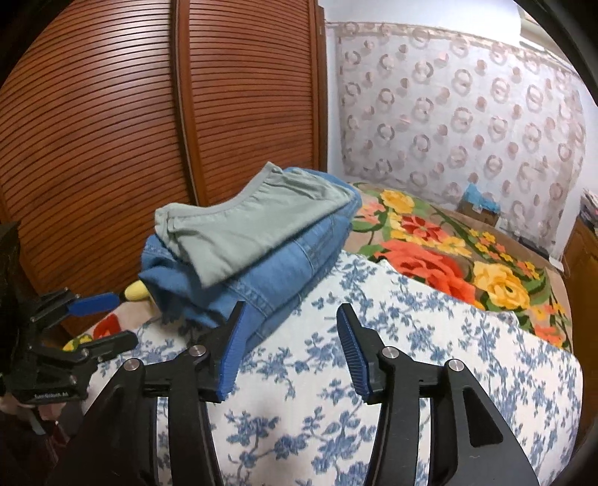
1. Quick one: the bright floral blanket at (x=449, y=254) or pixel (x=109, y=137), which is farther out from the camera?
The bright floral blanket at (x=449, y=254) is the more distant one.
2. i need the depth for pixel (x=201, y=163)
Roughly 709 millimetres from the viewpoint.
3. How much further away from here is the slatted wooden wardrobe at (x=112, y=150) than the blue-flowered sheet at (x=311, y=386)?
Roughly 275 millimetres.
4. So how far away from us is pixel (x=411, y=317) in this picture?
Estimated at 263 millimetres.
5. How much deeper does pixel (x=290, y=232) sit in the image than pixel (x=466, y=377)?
Approximately 181 millimetres.
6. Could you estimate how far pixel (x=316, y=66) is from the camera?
I'd say 885 millimetres.
